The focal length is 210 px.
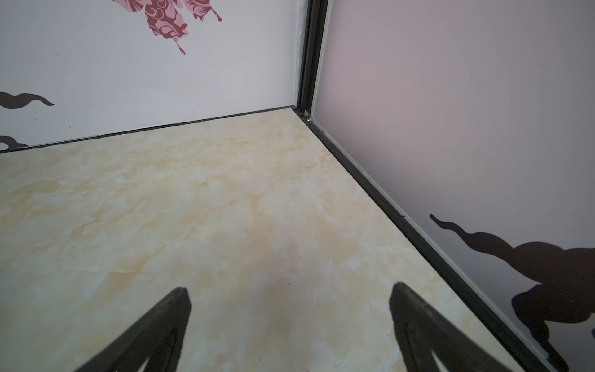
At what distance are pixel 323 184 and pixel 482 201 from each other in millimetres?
212

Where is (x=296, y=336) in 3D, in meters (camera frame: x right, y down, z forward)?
(0.005, 0.141, 0.203)

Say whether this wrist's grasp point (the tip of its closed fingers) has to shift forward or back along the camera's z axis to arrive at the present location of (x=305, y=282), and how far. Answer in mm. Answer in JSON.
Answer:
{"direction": "forward", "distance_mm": 145}

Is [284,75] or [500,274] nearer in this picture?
[500,274]

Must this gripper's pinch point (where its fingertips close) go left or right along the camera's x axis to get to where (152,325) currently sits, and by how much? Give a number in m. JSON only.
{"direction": "left", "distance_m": 0.049}

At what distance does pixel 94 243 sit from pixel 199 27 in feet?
1.247

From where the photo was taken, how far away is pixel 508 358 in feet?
0.670

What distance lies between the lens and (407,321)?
86 mm

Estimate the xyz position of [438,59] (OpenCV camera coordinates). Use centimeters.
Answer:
(19.6, -15.1, 27.7)

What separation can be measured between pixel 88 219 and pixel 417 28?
50.7cm

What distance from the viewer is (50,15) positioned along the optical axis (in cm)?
31.0

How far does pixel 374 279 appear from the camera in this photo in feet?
0.821

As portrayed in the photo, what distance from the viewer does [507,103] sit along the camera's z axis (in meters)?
0.227

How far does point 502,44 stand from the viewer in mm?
219

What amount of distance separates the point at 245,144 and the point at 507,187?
15.56 inches

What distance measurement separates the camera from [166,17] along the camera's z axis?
371 mm

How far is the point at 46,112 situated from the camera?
362mm

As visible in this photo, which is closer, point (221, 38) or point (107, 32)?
point (107, 32)

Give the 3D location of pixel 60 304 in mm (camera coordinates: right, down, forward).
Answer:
(-227, 113, 205)

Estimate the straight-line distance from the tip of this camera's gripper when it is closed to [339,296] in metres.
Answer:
0.163

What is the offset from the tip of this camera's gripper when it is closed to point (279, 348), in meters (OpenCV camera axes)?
(-0.011, 0.096, 0.101)

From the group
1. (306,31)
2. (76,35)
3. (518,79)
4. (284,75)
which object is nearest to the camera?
(518,79)

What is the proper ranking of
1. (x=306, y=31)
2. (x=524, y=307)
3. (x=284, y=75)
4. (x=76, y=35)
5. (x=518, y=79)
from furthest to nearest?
(x=284, y=75) → (x=306, y=31) → (x=76, y=35) → (x=524, y=307) → (x=518, y=79)

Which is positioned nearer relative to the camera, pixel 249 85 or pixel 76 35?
pixel 76 35

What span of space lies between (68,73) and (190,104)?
189mm

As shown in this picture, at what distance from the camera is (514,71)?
0.710 ft

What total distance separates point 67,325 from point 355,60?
52.3cm
